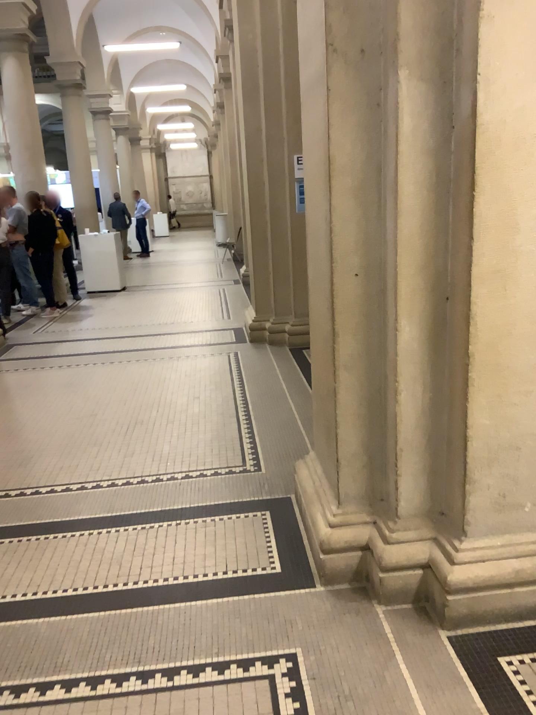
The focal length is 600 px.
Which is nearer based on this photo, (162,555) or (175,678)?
(175,678)

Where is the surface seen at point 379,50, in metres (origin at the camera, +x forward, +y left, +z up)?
(1.92, -0.36, 0.98)

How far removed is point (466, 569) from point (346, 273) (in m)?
1.10

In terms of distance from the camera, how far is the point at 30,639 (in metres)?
2.11

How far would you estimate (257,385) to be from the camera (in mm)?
4770

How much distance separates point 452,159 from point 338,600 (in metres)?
1.59

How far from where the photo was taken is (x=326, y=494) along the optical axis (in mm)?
2459

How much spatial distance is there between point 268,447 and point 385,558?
149cm

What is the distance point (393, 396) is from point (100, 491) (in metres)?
1.80

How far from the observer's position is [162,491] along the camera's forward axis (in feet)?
10.3

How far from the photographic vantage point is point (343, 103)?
197cm

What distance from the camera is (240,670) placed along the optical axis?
1914mm

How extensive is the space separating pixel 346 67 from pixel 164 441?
2548mm

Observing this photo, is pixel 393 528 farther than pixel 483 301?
Yes

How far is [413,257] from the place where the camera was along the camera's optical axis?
1957 millimetres

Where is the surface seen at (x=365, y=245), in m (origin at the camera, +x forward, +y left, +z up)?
(2.11, -0.34, 0.39)

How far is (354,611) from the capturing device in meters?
2.15

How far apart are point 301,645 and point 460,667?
51 centimetres

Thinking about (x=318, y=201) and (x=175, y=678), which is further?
(x=318, y=201)

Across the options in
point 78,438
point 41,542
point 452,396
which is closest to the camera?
point 452,396

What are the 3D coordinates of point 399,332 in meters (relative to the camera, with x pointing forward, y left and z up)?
(2.05, -0.45, 0.08)

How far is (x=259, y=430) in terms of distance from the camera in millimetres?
3857

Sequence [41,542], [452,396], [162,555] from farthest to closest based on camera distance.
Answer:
[41,542]
[162,555]
[452,396]
